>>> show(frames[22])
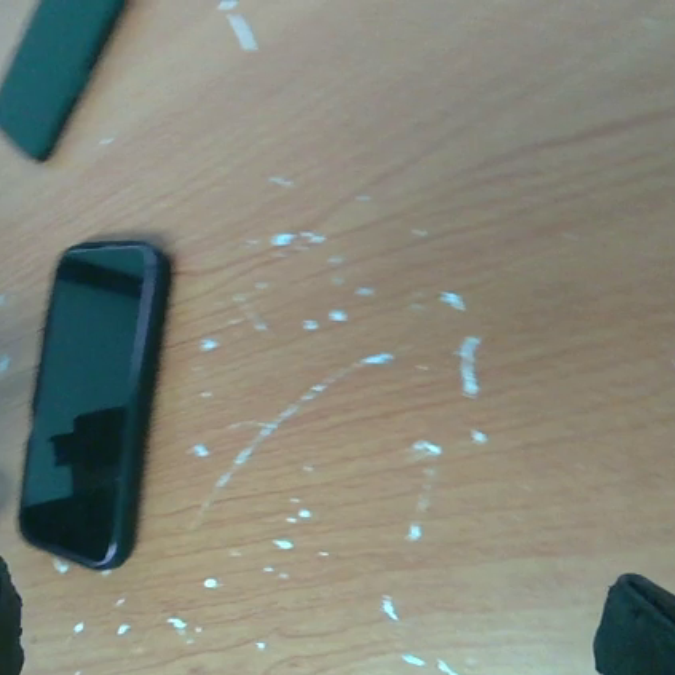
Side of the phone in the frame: left.
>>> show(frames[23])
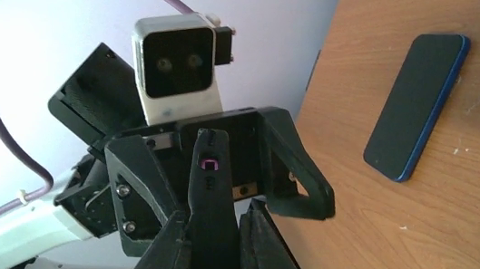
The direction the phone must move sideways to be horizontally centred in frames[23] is left.
